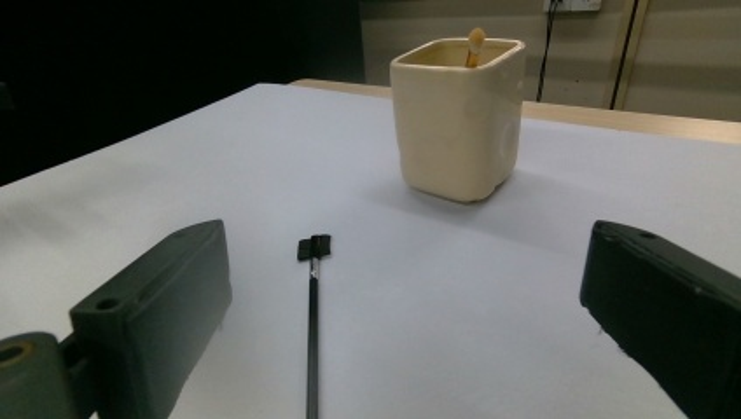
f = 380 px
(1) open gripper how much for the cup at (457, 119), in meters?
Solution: about 0.095 meters
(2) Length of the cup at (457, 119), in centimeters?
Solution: about 13.8 centimeters
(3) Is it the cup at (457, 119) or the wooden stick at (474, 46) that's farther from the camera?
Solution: the cup
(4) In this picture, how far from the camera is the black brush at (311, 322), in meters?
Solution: about 0.230 meters
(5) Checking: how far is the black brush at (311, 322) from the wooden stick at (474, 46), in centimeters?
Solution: about 19.4 centimeters
